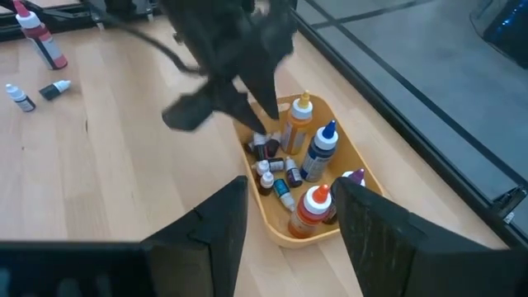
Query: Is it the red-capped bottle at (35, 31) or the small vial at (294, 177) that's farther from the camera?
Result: red-capped bottle
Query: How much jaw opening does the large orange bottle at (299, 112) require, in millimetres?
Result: 31
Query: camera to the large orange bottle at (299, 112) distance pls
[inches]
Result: 14.2
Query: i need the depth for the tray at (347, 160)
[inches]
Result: 14.4
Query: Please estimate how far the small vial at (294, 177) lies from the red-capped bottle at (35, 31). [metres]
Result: 0.493
